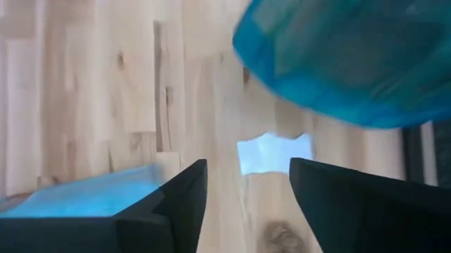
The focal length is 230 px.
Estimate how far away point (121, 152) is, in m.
0.334
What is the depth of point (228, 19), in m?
0.343
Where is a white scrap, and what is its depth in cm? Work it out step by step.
Position in the image: (274, 152)
Opposite edges: (237, 155), (312, 151)
Size in pixels = sqrt((312 - 237)^2 + (155 - 151)^2) = 75 px
True size: about 10.9 cm
Distance from the camera = focal length * true size / size in pixels = 230 * 10.9 / 75 = 33.4 cm
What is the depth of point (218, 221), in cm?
32.6
